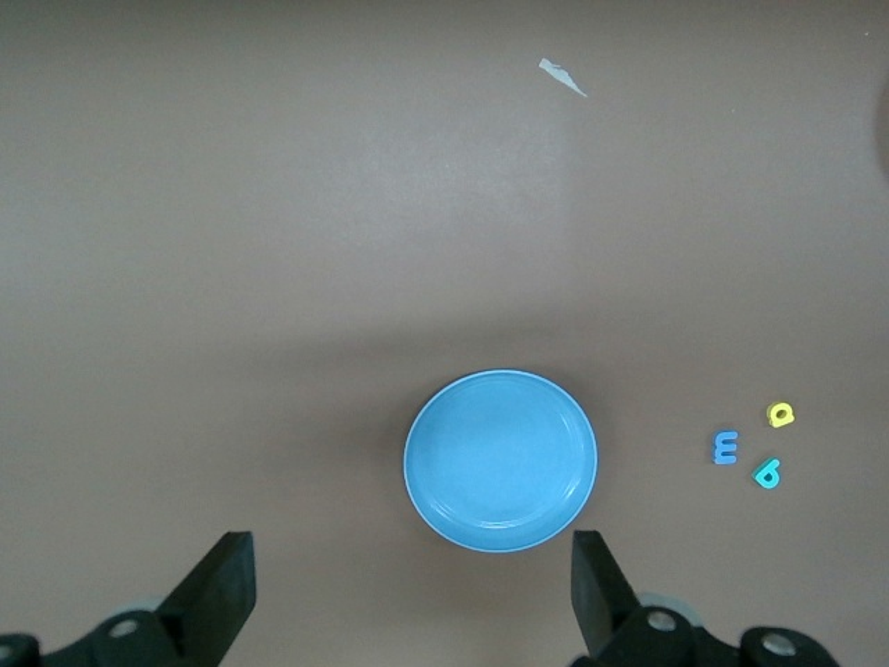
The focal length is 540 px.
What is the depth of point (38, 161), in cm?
50.6
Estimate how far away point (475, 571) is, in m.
0.594
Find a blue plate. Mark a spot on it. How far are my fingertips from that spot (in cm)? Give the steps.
Where the fingertips would meet: at (415, 543), depth ~ 16.4 cm
Blue plate: at (502, 443), depth ~ 56.4 cm
Forward = object depth - fingertip depth = 56.4 - 16.4 = 40.0 cm
Right of the fingertips ~ 6.6 cm
Down from the fingertips ~ 4.7 cm
Distance = sqrt(forward**2 + right**2 + down**2) = sqrt(40.0**2 + 6.6**2 + 4.7**2) = 40.8 cm
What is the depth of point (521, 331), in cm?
55.0
